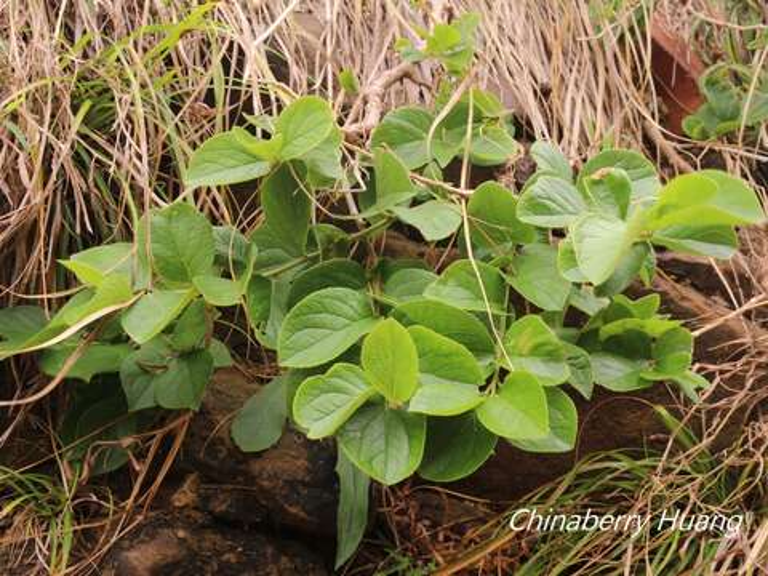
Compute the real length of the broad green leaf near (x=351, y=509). 8.5 cm
